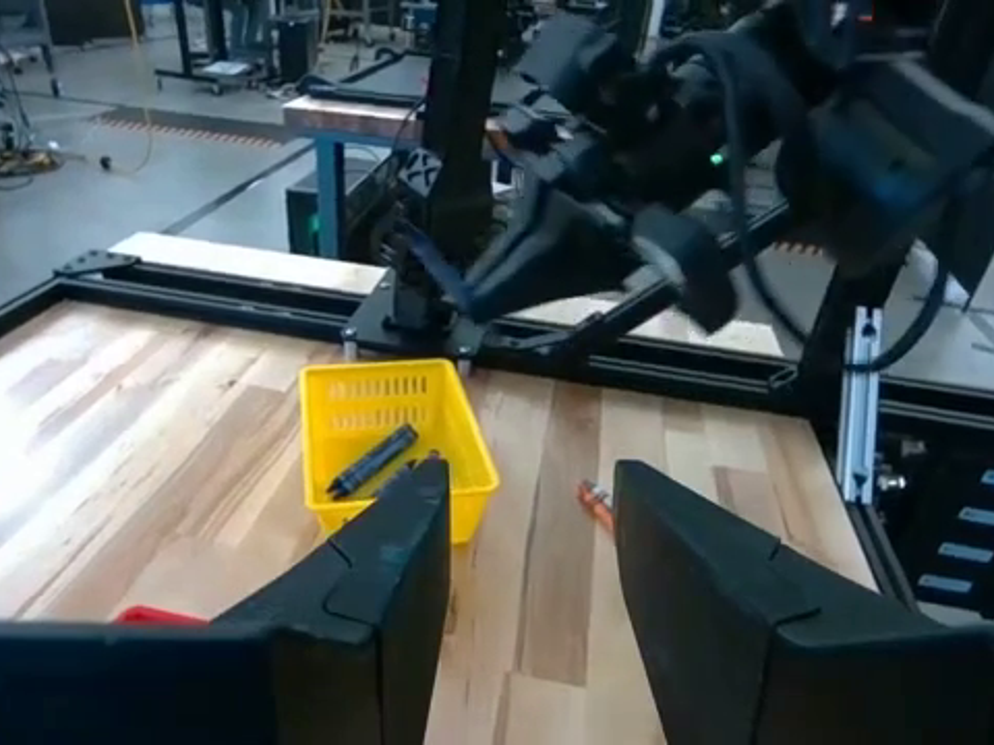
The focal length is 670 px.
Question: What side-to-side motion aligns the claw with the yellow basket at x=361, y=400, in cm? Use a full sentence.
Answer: The side-to-side move that centers the gripper on the yellow basket at x=361, y=400 is 10.1 cm to the left.

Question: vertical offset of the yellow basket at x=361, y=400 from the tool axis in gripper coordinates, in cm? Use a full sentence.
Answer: The gripper's vertical error to the yellow basket at x=361, y=400, expressed in its own frame, is 13.6 cm down.

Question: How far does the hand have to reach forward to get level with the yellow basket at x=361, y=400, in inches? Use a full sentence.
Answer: The forward distance from the fingertips along the gripper's axis to the yellow basket at x=361, y=400 is 15.0 in.

